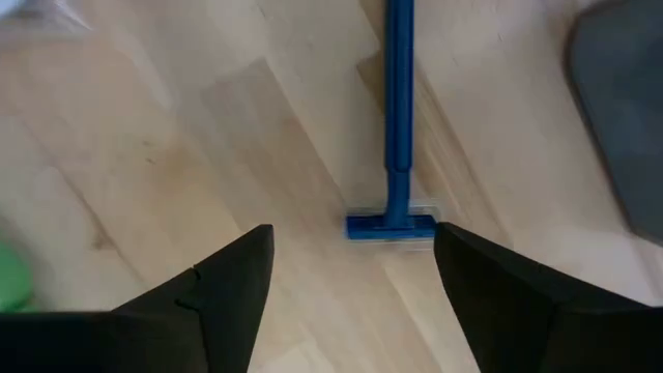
Relative to the gripper, the blue razor at column 397, row 123 is on the right.
For the jaws to point directly at the blue razor at column 397, row 123, the camera frame direction is up.
The axial distance from the jaws to the blue razor at column 397, row 123 is 34 millimeters.
